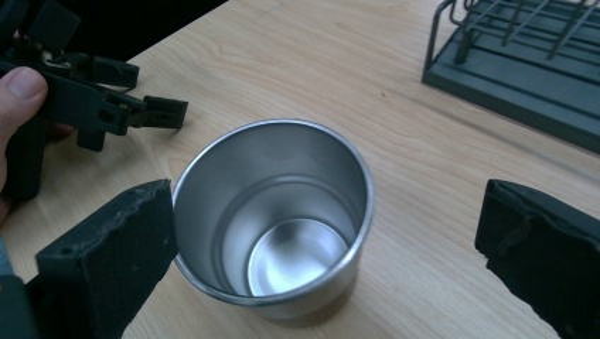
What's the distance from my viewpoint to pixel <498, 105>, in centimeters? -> 22.3 centimeters
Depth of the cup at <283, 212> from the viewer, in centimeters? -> 18.6 centimeters
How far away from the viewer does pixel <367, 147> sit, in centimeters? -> 22.7 centimeters
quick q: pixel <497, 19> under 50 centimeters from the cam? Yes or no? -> yes
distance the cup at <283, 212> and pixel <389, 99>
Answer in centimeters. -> 13.5 centimeters
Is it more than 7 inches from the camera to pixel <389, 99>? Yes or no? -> yes
